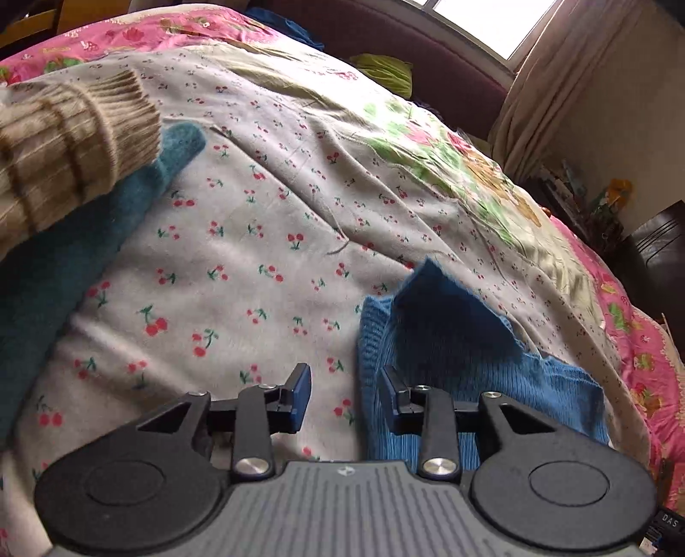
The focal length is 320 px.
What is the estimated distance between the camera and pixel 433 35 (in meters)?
1.393

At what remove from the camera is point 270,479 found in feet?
0.189

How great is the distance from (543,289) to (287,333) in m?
0.435

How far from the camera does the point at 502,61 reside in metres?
1.451

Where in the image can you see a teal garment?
[64,266]

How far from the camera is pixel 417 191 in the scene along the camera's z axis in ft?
1.295

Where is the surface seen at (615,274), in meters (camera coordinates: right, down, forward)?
(1.217, -0.106, 1.047)

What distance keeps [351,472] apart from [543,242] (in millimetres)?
729

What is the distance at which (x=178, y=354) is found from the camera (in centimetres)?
13.8

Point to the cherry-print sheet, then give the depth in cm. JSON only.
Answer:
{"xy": [240, 240], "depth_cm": 20.1}

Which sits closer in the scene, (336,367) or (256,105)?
(336,367)

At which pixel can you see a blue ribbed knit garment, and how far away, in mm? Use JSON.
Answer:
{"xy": [445, 343], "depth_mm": 217}

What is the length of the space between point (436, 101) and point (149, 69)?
5.815ft

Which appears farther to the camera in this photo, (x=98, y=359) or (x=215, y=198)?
(x=215, y=198)

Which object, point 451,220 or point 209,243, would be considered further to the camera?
point 451,220

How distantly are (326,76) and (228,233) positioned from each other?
645 millimetres

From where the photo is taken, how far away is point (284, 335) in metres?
0.190

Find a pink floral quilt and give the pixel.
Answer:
(634,343)

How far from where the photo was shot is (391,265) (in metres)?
0.277

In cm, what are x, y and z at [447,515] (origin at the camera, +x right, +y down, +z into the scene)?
(1.8, 3.9, 4.5)

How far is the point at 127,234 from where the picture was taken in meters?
0.141
